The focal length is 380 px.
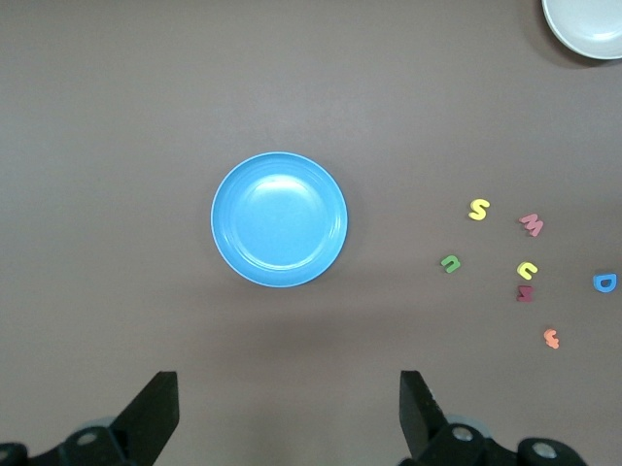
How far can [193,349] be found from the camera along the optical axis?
0.596m

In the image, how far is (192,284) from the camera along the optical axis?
0.583 meters

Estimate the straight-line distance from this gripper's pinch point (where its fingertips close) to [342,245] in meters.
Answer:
0.418

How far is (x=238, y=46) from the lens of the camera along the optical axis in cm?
53.7

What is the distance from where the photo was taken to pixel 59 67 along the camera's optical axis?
1.769 feet

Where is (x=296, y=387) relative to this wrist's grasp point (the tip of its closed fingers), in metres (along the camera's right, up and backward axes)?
(-0.017, -0.181, -0.441)

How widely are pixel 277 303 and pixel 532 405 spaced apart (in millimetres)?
451

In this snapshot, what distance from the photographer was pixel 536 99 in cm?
55.0

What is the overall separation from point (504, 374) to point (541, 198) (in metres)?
0.286

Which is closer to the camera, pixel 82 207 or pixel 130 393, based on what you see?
pixel 82 207

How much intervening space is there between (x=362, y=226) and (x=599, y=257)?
0.373m

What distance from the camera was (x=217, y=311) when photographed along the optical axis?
58.8 cm

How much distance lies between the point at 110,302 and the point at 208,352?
0.565 feet

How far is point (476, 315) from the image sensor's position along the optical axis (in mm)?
592

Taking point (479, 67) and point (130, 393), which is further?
point (130, 393)

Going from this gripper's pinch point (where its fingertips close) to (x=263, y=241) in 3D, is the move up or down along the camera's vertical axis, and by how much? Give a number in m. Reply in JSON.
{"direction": "up", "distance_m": 0.056}

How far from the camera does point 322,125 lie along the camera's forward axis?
1.813 ft

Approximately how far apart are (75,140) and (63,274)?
0.675 ft

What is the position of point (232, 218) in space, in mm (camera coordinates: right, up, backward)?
(-121, 27, -560)

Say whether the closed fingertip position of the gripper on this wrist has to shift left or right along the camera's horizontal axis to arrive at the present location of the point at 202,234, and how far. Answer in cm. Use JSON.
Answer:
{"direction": "left", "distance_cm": 15.9}

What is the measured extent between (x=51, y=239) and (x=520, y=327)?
744mm

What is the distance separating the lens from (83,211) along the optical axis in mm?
566

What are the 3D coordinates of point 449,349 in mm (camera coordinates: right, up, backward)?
(216, -179, -599)

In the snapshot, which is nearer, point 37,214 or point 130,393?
point 37,214

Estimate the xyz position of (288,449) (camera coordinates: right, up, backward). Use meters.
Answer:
(-0.043, -0.351, -0.620)
